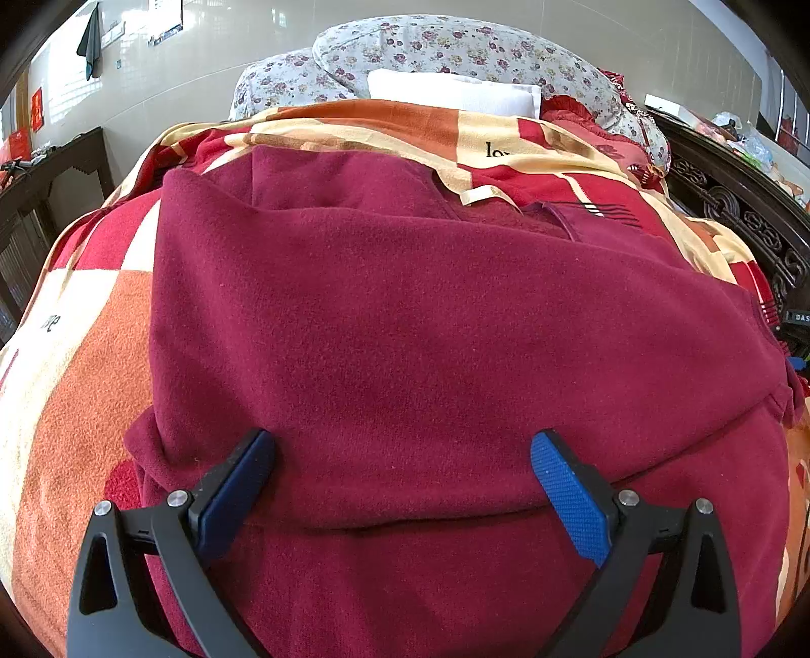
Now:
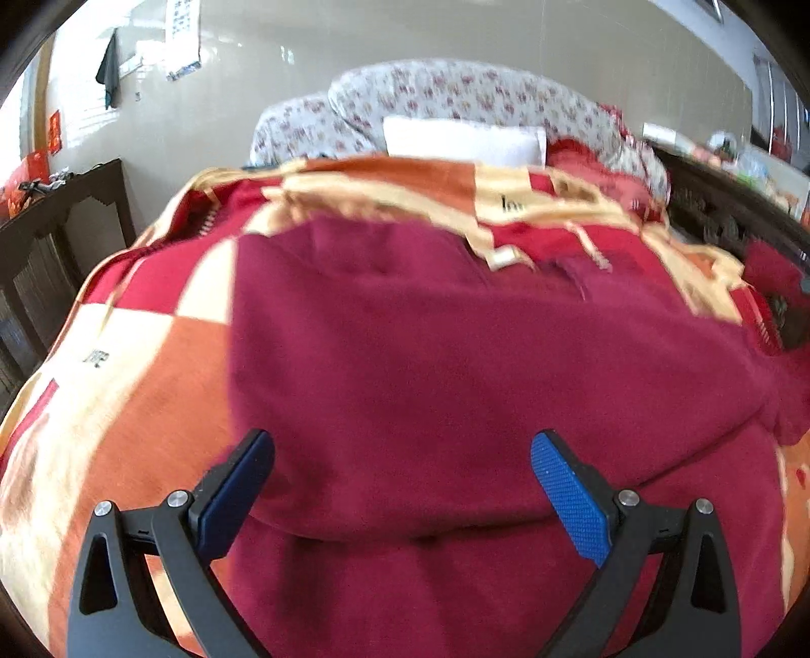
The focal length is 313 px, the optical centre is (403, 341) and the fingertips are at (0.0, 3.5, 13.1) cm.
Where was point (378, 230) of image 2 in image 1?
[329, 159]
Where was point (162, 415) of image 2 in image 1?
[99, 376]
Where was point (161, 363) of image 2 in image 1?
[103, 321]
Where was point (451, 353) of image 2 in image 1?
[408, 304]
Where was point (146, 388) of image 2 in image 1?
[87, 349]
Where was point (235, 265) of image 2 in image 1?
[161, 208]
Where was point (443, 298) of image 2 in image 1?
[394, 231]
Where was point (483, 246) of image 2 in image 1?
[459, 186]
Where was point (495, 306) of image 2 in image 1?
[462, 242]
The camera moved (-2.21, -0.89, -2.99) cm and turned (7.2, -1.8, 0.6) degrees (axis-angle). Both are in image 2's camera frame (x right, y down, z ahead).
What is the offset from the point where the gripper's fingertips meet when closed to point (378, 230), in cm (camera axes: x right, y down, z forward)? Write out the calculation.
Match in image 1: (329, 159)
Lens distortion: too large to triangulate
Estimated depth ~ 20.5 cm
Right of the camera ~ -1.7 cm
Down from the camera ~ -7.6 cm
Offset = (right, down, depth) - fingertips = (-1.7, -7.6, 20.5) - (0.0, 3.5, 13.1) = (-1.7, -11.1, 7.4) cm
Between the fingers? no
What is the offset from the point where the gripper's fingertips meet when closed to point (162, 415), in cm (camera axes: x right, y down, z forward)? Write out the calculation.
Match in image 1: (99, 376)
Lens distortion: too large to triangulate
Estimated depth ~ 14.0 cm
Right of the camera ~ -14.2 cm
Down from the camera ~ 4.4 cm
Offset = (right, down, depth) - fingertips = (-14.2, 4.4, 14.0) - (0.0, 3.5, 13.1) = (-14.2, 0.9, 0.9) cm
Between the fingers? no
